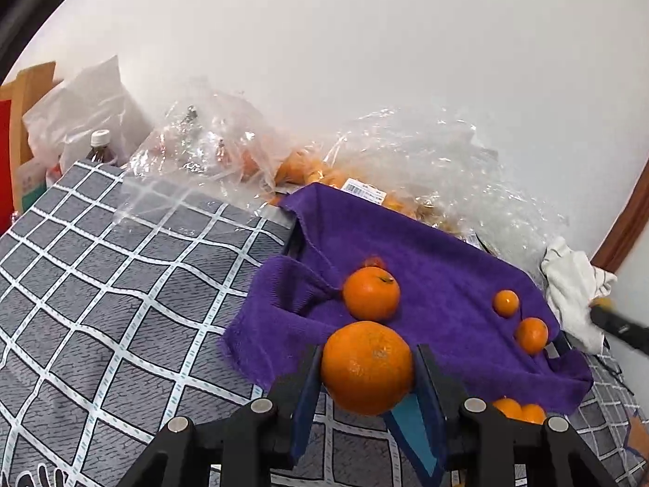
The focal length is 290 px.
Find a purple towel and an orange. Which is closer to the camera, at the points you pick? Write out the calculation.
Purple towel: at (290, 326), depth: about 14.3 cm
Orange: at (367, 361), depth: about 10.2 cm
Comparison: 10.2 < 14.3
Answer: orange
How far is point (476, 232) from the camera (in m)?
0.405
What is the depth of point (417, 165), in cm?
41.4
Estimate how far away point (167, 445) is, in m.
0.052
